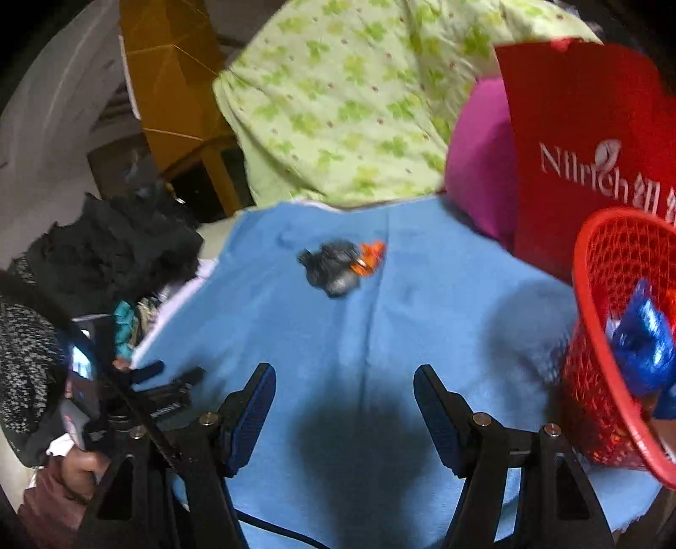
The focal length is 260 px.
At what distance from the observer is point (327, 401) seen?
0.257 m

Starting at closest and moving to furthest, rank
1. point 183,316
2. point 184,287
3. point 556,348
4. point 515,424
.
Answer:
point 515,424, point 556,348, point 183,316, point 184,287

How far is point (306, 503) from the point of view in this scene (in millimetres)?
172

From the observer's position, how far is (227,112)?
88.2 cm

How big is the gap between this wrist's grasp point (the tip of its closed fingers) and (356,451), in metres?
0.126

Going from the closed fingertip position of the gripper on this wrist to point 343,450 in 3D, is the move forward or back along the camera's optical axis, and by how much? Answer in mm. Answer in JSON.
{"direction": "forward", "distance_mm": 78}

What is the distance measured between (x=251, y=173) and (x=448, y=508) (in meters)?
1.296

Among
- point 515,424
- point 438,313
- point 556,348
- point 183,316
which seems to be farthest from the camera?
point 183,316

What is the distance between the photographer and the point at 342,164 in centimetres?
85.6

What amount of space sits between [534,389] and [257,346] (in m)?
0.363

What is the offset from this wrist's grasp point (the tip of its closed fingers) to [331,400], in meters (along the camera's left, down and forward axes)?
(0.013, 0.071, 0.129)

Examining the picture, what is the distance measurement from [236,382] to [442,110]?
948 millimetres

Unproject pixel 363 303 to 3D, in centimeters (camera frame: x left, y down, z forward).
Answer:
(-3.1, 0.9, 36.9)

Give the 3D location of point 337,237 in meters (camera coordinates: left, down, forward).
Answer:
(0.011, -0.143, 0.607)

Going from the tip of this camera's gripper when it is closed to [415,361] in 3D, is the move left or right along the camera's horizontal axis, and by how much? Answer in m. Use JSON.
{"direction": "right", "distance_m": 0.077}

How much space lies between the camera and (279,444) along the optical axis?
230 mm

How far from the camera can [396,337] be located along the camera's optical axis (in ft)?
0.983

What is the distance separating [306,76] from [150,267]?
0.924 m

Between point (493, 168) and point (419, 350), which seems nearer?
point (419, 350)

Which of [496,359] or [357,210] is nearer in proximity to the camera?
[496,359]

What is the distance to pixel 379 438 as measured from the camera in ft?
0.681

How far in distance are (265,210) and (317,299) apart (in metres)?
0.480

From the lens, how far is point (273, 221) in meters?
0.727

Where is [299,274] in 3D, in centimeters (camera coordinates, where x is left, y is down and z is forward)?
(8.6, -4.7, 51.6)

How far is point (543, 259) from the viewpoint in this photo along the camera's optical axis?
293mm

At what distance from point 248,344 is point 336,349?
0.514ft

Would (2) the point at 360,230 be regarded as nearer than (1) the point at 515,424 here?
No
